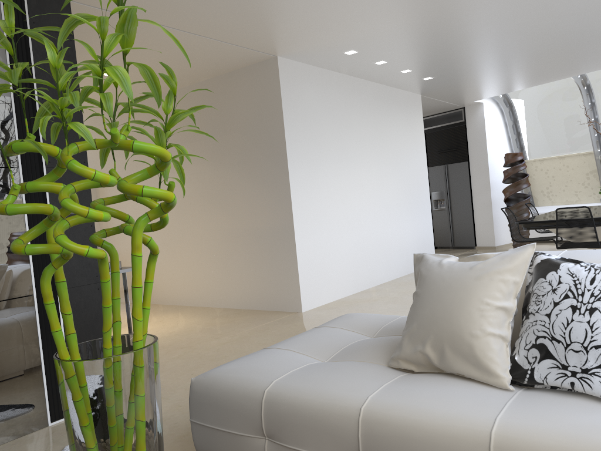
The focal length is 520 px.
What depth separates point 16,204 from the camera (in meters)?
0.89

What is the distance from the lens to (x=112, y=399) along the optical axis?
98 cm

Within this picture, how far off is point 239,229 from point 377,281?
217cm

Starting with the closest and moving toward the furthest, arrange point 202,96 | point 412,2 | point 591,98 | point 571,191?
point 412,2 < point 202,96 < point 591,98 < point 571,191

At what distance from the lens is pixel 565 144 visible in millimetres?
10235

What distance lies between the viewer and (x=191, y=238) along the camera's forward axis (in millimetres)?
6960

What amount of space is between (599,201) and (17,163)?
403 inches

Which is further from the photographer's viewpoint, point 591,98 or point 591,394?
point 591,98

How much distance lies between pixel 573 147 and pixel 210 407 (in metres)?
9.99

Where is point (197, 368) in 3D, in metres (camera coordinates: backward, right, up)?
(-4.12, -0.82, -1.13)

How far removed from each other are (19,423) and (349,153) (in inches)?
196

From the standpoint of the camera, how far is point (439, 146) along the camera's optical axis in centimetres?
1111

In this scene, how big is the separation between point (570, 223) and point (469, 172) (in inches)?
184

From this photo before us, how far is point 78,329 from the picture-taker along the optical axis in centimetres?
338

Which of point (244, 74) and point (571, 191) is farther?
point (571, 191)

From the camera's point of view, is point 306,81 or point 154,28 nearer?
point 154,28

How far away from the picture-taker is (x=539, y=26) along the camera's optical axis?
566cm

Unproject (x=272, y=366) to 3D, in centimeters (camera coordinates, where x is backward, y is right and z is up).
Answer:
(-234, -13, -63)

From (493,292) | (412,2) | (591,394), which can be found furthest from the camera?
(412,2)

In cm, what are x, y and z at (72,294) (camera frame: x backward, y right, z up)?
(-336, -147, -45)

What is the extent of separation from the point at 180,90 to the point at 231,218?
1.88m

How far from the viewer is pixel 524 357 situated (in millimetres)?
1854

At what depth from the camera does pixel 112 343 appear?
1.14 m
